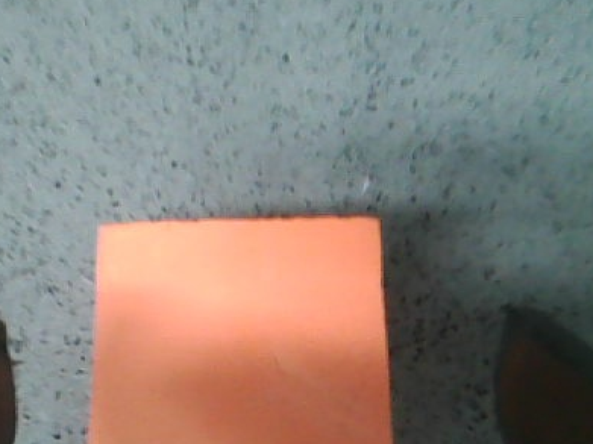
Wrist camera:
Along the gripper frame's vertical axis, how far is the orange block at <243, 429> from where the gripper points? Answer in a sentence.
The TCP, moving up or down in the gripper frame to center on the orange block at <243, 429>, needs to go 27 mm down.
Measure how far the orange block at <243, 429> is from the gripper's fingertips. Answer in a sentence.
The gap from the gripper tips to the orange block at <243, 429> is around 34 mm.
